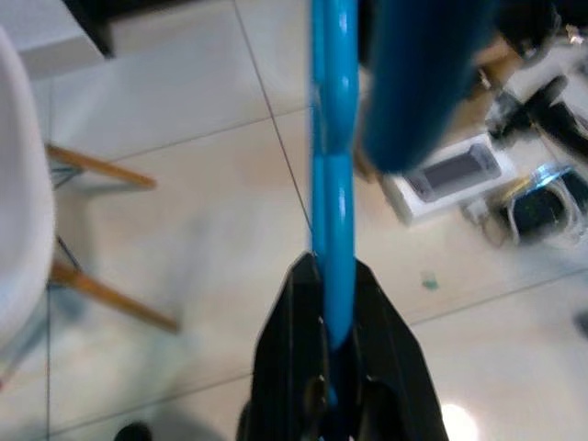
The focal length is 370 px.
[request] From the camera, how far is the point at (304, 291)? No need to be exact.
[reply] approximately 3 inches
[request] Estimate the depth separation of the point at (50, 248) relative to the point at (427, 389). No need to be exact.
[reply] approximately 14 inches
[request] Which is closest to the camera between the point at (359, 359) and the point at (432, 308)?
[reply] the point at (359, 359)
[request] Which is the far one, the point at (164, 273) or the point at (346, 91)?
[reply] the point at (164, 273)
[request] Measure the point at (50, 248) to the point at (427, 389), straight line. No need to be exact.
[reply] approximately 18 inches
